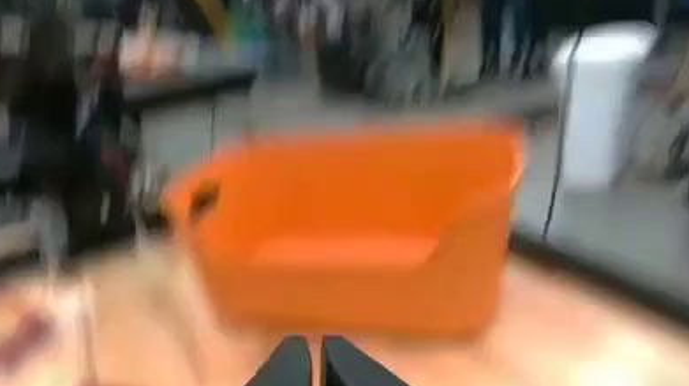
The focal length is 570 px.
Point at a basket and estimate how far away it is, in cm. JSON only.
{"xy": [342, 226], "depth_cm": 58.2}
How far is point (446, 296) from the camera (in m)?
0.40
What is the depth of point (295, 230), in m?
0.60
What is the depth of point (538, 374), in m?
0.38
